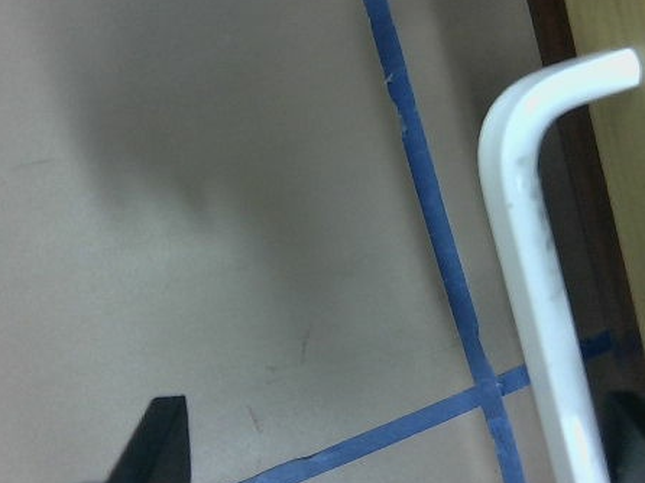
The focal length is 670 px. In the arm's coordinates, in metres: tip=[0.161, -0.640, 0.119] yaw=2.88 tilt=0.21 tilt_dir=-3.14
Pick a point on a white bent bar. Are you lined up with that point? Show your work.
White bent bar: at (517, 122)
Going straight down, the gripper lands at: (310, 288)
Error right in the image ≈ 0.037 m
Error up in the image ≈ 0.068 m
Image right, in the arm's axes = (cos(yaw), sin(yaw)) = (cos(2.88), sin(2.88)) = (-0.966, 0.259)
Image up, in the arm's axes = (-sin(yaw), cos(yaw)) = (-0.259, -0.966)
Move = error right × image right + error up × image up = 0.037 × (-0.966, 0.259) + 0.068 × (-0.259, -0.966) = (-0.053, -0.056) m
New position = tip + move = (0.161, -0.640) + (-0.053, -0.056) = (0.108, -0.696) m
Length of the move = √((-0.053)² + (-0.056)²) = 0.077 m
Lined up (within 0.02 m)? 0.077 ≥ 0.02, so no
